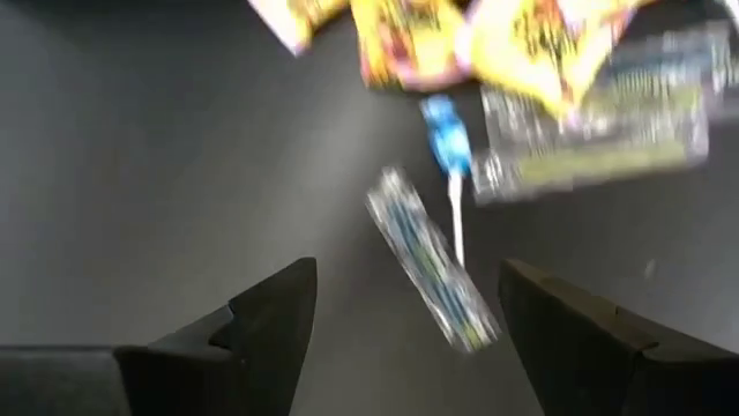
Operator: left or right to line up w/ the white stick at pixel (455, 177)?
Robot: I'd say right.
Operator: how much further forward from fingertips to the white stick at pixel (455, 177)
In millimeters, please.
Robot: 109 millimeters from the fingertips.
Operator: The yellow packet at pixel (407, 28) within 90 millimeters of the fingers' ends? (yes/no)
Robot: no
